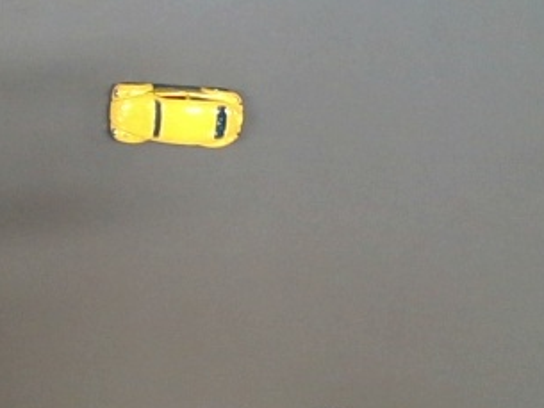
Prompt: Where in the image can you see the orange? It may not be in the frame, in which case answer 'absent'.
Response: absent

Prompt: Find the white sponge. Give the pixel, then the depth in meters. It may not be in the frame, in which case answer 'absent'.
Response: absent

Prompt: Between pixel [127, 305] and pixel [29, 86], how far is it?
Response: 0.212 meters

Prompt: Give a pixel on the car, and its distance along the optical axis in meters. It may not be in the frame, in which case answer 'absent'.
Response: [175, 116], 0.533 meters

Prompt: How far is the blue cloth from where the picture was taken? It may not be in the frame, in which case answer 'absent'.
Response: absent

